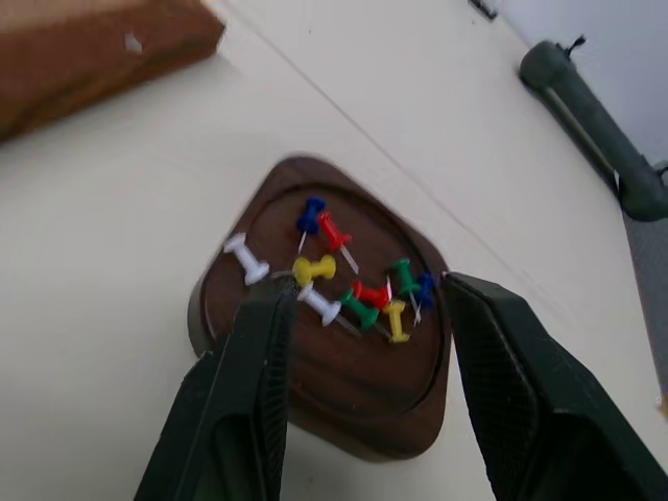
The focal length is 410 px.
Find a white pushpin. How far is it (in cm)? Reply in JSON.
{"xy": [256, 268], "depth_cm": 13.6}
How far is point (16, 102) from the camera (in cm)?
11.1
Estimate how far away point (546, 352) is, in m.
0.065
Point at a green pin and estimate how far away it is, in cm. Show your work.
Position in the image: (367, 315)
Opposite edges: (342, 298), (374, 323)
Apparent size = √((374 - 342)² + (323 - 298)²) = 41 px
Physical size ≈ 1.7 cm
Distance from the camera = focal length · physical size / apparent size = 410 · 1.7 / 41 = 17.0 cm
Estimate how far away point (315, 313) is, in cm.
14.8
